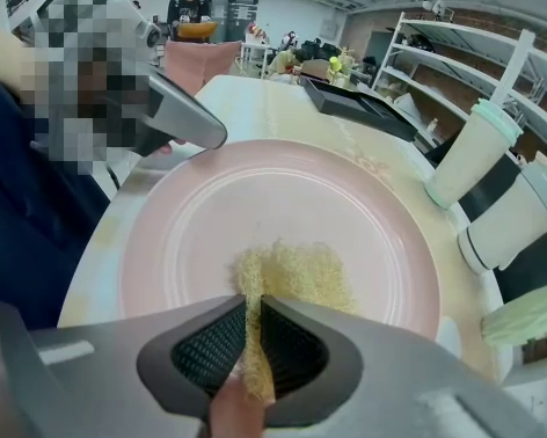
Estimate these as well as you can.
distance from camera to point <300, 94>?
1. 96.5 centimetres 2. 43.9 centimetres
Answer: 2. 43.9 centimetres
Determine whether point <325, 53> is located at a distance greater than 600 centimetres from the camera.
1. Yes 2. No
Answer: 2. No
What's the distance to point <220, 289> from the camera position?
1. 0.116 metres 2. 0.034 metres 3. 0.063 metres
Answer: 1. 0.116 metres
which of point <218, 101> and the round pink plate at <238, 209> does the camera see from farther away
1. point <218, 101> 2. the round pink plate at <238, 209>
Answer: 1. point <218, 101>
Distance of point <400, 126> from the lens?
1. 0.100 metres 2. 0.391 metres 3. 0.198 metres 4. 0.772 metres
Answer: 2. 0.391 metres
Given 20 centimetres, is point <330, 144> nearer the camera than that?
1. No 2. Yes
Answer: 1. No
